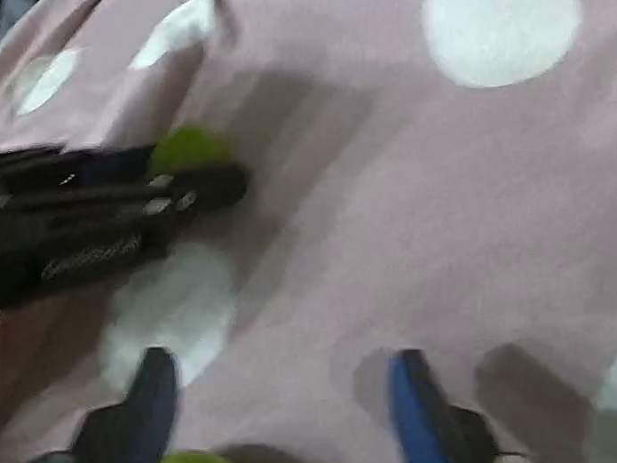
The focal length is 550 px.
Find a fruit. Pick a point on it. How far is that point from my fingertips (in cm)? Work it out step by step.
Where the fingertips would meet: pixel (293, 375), depth ≈ 12.9 cm
Fruit: pixel (185, 147), depth ≈ 24.0 cm
Ahead = object depth - fingertip depth = 24.0 - 12.9 = 11.1 cm
Right of the fingertips ≈ -4.7 cm
Down from the fingertips ≈ -7.1 cm
Straight-line distance = sqrt(ahead^2 + right^2 + down^2) = sqrt(11.1^2 + (-4.7)^2 + (-7.1)^2) = 14.0 cm
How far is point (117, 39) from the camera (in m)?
0.405
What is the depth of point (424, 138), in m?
0.211
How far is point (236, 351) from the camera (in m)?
0.199
